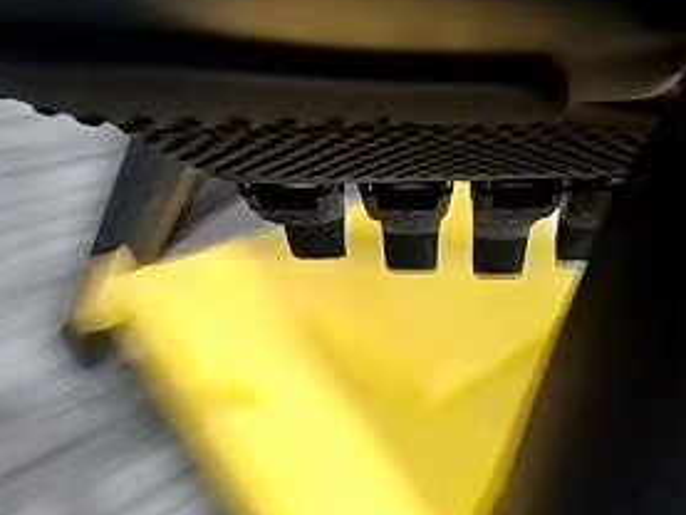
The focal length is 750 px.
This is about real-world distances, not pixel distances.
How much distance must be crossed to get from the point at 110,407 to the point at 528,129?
651mm

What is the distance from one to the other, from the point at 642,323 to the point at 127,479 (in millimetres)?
654

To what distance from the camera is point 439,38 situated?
0.195ft

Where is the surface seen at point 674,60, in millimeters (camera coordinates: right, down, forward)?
(27, -16, 58)

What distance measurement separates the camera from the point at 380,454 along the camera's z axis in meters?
0.558

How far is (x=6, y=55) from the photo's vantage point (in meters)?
0.070

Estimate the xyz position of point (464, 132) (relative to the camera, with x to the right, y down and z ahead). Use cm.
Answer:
(1.2, -1.3, 7.6)

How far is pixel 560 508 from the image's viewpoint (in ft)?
0.221

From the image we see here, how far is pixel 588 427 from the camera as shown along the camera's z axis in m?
0.064

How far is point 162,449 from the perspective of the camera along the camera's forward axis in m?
0.675

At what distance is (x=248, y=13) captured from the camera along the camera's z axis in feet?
0.203

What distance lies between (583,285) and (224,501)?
656 mm

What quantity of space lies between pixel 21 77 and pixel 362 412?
51.3cm

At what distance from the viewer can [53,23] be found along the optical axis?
67mm

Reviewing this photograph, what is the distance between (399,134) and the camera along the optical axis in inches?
3.07

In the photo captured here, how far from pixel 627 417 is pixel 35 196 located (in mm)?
731

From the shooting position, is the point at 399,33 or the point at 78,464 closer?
the point at 399,33

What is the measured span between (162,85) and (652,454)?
0.178ft

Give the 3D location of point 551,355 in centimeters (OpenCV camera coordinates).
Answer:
(2.0, 0.9, 7.0)
